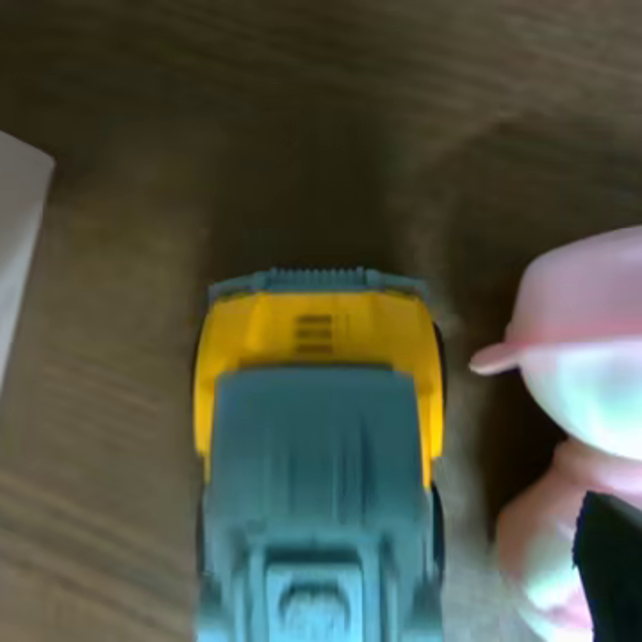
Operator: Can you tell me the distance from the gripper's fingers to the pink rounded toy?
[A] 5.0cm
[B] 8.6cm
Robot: [B] 8.6cm
